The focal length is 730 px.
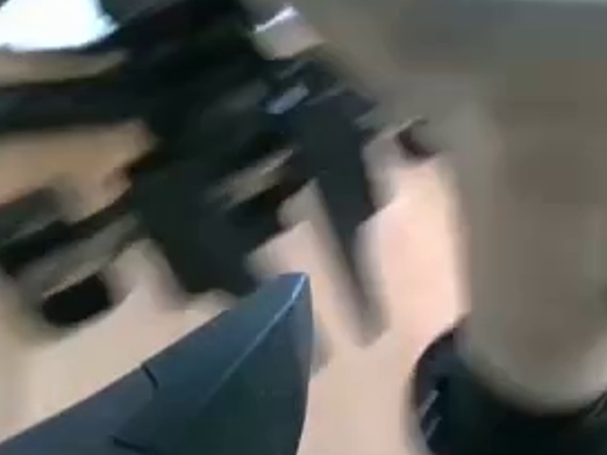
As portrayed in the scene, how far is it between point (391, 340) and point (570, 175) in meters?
0.339

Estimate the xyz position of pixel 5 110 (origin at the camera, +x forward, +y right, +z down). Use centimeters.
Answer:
(63.0, -24.2, -9.8)

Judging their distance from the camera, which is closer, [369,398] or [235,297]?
[235,297]

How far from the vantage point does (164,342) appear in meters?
0.450

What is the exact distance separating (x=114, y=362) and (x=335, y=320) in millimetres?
130

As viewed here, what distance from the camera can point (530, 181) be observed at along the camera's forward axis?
11.4 cm

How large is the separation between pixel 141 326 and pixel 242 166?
243 millimetres

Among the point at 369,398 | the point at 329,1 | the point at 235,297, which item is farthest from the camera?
the point at 369,398

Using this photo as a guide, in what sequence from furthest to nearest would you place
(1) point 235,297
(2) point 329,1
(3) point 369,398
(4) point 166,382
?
(3) point 369,398 → (1) point 235,297 → (2) point 329,1 → (4) point 166,382

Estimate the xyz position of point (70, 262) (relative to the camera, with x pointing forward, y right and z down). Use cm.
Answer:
(24.9, -7.4, 1.1)

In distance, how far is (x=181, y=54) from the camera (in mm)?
247

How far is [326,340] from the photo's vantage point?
44.3 cm

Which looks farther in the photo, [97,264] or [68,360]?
[68,360]

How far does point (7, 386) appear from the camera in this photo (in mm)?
429

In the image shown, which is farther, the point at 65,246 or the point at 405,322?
the point at 405,322

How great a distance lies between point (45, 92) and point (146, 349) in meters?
0.309

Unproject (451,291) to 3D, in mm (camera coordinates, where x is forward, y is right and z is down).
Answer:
(471, 99, 42)

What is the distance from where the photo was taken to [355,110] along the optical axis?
0.268m

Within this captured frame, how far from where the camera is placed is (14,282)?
0.839 feet

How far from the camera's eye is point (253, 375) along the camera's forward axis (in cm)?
8.0

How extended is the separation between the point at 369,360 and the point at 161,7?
0.861ft

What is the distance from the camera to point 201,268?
230 millimetres
